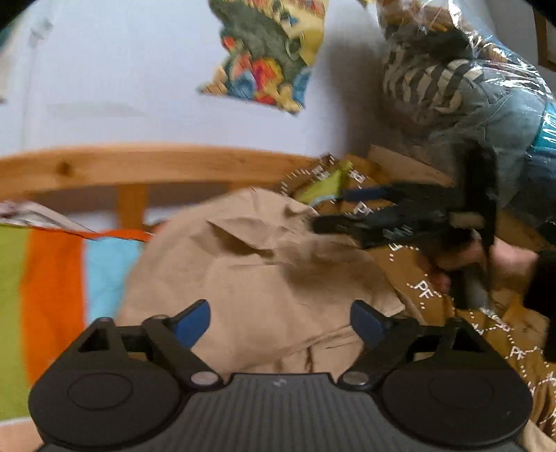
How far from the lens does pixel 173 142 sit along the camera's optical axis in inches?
15.38

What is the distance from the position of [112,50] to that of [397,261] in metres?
0.59

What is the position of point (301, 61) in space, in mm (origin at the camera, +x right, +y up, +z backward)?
(43, 378, -444)

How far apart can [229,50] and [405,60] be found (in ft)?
1.16

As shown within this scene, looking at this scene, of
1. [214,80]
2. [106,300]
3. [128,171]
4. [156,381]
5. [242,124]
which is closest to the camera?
[156,381]

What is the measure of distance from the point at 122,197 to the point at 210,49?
0.944 ft

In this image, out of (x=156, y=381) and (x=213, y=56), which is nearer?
(x=156, y=381)

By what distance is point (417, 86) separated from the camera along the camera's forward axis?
0.39m

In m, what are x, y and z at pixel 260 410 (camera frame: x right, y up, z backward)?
(-0.005, -0.037, -0.048)

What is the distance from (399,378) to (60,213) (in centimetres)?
41.6

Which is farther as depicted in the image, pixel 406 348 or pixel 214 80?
pixel 214 80

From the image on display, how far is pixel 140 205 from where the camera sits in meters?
0.35

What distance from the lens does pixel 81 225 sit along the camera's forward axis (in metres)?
0.30

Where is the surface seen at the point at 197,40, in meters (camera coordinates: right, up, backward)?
(-0.140, 0.336, -0.317)

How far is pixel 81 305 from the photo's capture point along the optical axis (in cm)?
23.5

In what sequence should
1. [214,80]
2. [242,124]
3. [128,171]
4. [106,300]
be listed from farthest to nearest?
1. [242,124]
2. [214,80]
3. [128,171]
4. [106,300]

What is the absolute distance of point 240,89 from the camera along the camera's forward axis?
41.4 centimetres

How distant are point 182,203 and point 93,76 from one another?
27.0cm

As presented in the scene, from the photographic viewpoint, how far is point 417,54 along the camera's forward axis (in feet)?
1.17

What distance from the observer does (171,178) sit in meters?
0.36

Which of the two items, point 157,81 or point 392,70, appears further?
point 392,70

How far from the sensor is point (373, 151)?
2.026 ft

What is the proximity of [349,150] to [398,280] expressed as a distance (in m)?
0.41
